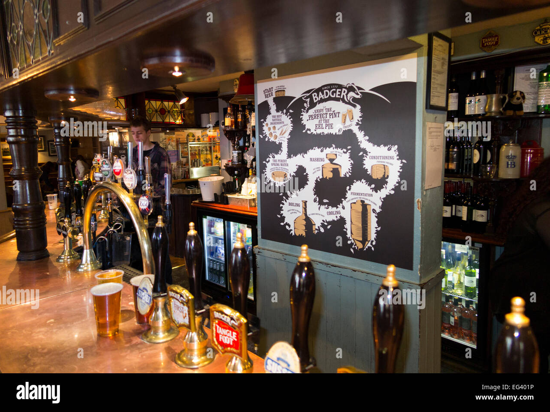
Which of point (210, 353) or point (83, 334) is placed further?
point (83, 334)

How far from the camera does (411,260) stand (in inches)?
81.0

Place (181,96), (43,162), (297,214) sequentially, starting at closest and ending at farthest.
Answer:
(297,214) < (181,96) < (43,162)

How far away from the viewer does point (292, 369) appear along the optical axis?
2.40 ft

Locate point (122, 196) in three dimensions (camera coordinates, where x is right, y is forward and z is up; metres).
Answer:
(-0.57, 1.37, 0.03)

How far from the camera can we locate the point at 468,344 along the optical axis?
3.12m

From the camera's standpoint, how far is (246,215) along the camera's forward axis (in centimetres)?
387

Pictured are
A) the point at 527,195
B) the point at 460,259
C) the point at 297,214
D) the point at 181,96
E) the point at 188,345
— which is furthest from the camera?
the point at 181,96

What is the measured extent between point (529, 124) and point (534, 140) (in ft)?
0.49

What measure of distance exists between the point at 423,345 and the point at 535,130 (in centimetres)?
231

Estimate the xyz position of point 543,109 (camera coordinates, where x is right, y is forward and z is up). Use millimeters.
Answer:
(2166, 2945, 781)

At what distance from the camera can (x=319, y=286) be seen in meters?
2.46

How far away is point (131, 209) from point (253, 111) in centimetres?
423

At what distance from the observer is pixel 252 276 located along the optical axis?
13.0ft

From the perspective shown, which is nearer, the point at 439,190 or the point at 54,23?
the point at 54,23

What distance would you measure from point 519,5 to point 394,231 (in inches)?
61.6

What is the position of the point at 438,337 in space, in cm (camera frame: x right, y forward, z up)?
(101, 225, -81)

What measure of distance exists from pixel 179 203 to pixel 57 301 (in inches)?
183

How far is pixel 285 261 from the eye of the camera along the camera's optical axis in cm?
264

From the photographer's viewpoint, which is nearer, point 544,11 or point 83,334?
point 83,334

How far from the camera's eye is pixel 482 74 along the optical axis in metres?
3.25

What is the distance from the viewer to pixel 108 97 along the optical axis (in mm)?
2074

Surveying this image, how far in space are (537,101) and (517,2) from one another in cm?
300
